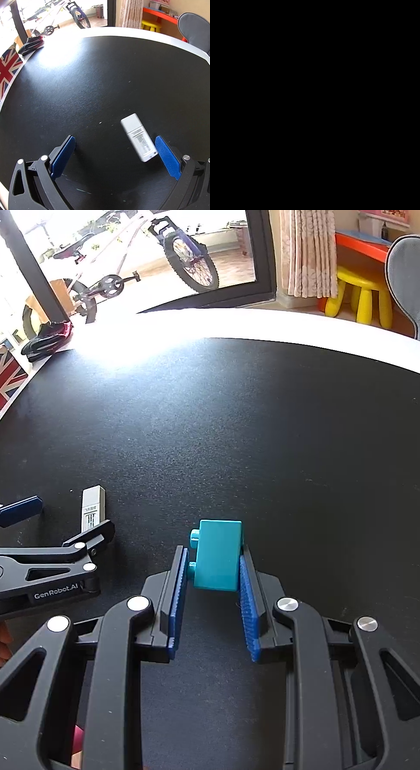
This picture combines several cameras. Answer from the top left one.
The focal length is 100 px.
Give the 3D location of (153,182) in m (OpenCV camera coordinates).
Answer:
(0.056, 0.094, 0.081)

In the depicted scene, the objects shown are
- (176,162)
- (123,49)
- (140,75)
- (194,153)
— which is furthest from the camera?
(123,49)

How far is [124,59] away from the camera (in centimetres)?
17.8

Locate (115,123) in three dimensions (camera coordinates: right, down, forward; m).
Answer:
(0.012, 0.023, 0.122)

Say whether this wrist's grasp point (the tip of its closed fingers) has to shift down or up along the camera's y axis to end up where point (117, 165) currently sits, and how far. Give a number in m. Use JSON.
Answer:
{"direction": "down", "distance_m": 0.028}

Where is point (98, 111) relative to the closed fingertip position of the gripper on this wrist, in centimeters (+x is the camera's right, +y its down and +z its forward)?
(-2.3, -3.3, 0.3)

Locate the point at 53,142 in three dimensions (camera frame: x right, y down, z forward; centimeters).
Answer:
(-7.1, 4.9, 11.6)

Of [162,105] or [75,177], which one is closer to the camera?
[75,177]

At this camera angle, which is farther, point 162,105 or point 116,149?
point 162,105

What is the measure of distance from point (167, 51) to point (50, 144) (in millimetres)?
313

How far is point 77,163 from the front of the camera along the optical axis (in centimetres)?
10.2

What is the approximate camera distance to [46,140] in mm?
118

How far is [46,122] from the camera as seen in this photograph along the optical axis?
0.13 metres

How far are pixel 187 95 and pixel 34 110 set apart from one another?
0.27m

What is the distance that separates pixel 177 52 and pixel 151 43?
80 mm

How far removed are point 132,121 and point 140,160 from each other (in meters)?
0.05

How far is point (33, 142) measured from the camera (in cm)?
11.7

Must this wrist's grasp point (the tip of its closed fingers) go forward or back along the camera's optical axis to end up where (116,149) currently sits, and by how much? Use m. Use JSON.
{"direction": "back", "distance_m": 0.022}

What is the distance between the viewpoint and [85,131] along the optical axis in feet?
0.39

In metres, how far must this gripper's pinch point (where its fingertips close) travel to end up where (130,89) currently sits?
0.07

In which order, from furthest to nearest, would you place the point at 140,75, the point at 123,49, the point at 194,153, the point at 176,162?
1. the point at 123,49
2. the point at 140,75
3. the point at 194,153
4. the point at 176,162

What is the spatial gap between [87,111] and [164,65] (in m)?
0.17

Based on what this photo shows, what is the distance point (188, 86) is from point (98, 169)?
0.21 meters

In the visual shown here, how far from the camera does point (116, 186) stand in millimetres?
85

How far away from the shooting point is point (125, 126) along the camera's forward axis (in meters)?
0.11

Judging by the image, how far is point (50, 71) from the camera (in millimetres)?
183

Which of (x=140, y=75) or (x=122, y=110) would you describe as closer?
(x=122, y=110)
